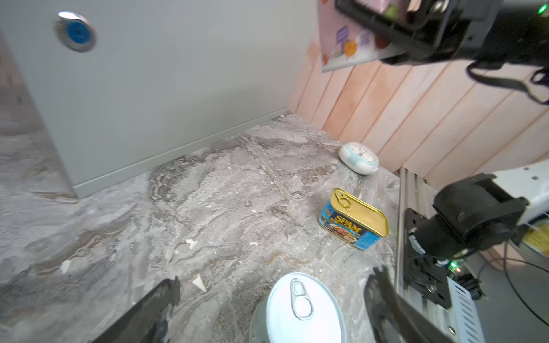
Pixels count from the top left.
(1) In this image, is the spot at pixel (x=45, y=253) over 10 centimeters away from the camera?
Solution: yes
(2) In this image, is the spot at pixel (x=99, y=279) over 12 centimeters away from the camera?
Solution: yes
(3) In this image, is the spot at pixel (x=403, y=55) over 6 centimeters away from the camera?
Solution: yes
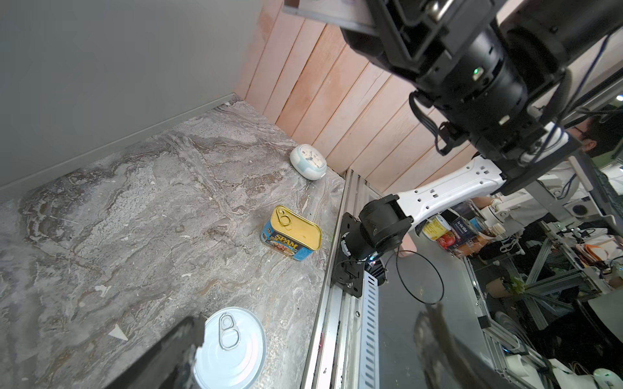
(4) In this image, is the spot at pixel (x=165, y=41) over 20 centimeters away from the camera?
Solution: yes
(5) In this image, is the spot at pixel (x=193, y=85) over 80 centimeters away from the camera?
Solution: no
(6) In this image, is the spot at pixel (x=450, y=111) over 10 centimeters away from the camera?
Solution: yes
